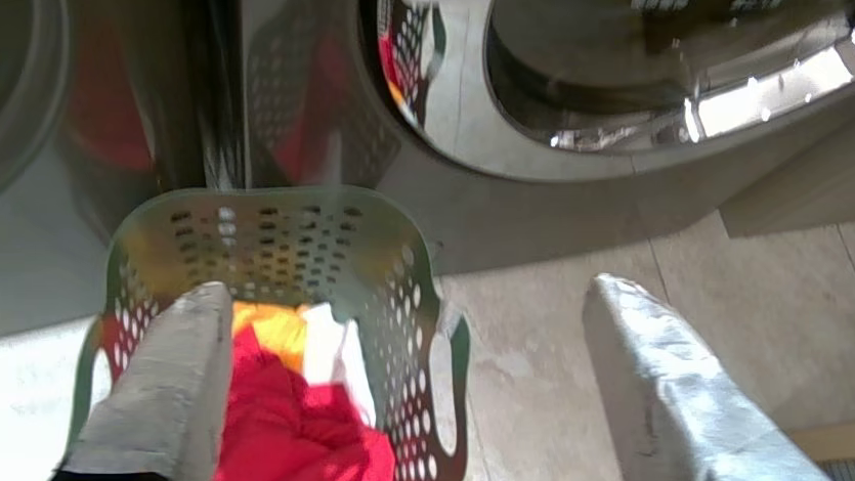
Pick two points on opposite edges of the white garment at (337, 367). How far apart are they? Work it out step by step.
Real size: about 7.6 cm
Edge pixels: (303, 375), (364, 361)
Apparent size = sqrt((364 - 303)^2 + (375 - 361)^2) = 63 px
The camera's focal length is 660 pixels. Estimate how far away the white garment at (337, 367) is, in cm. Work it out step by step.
Distance from the camera = focal length * real size / apparent size = 660 * 7.6 / 63 = 79.6 cm
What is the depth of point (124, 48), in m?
0.438
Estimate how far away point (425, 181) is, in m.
0.629
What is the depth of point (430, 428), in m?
0.582
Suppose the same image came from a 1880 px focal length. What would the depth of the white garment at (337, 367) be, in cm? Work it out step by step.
Distance from the camera = focal length * real size / apparent size = 1880 * 7.6 / 63 = 226.8 cm
